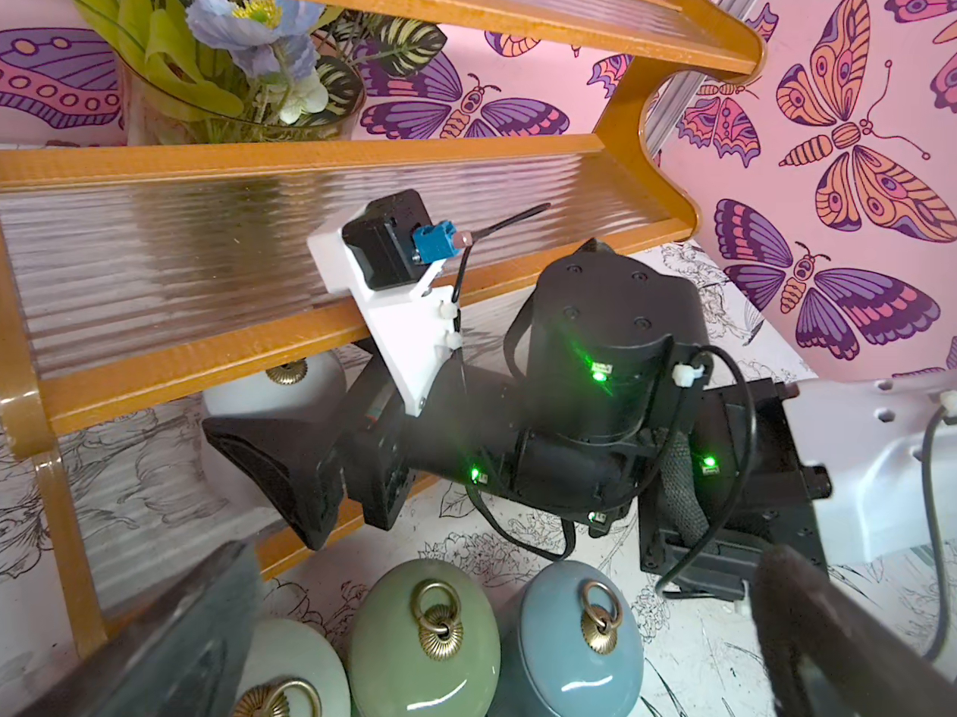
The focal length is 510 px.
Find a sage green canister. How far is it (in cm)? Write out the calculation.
Pixel: (424, 636)
Edges: (349, 653), (500, 653)
Span in the image = 500 - 349 = 151 px
Actual span: about 7.1 cm
Depth = focal length * actual span / span in the image = 510 * 7.1 / 151 = 24.0 cm
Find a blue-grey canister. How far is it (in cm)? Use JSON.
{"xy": [570, 680], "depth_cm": 25.4}
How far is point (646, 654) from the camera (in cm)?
35.9
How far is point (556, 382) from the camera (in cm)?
20.9
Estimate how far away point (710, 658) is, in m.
0.376
